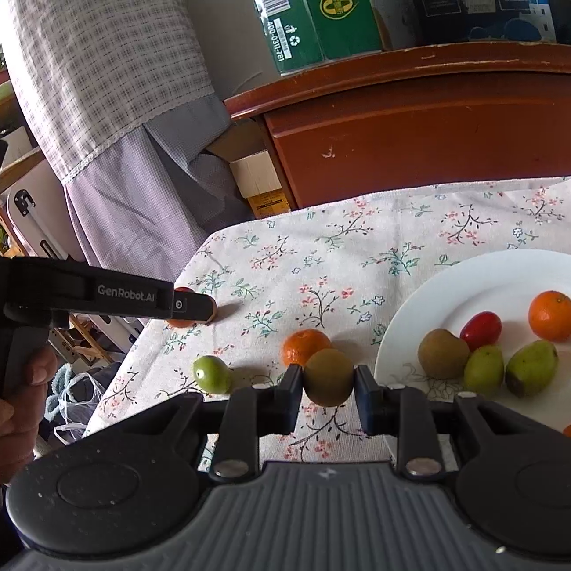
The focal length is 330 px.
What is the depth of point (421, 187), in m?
0.338
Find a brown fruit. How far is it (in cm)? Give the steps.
Location: (327, 383)
Edge pixels: (328, 348), (328, 407)
Apparent size = 407 − 348 = 59 px
Real size ≈ 2.6 cm
Distance = focal length × real size ÷ apparent size = 330 × 2.6 ÷ 59 = 14.5 cm
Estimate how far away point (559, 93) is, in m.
0.216
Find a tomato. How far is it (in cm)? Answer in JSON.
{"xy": [483, 330], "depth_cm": 17.8}
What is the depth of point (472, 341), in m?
0.178
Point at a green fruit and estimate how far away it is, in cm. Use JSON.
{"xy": [532, 367], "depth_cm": 14.3}
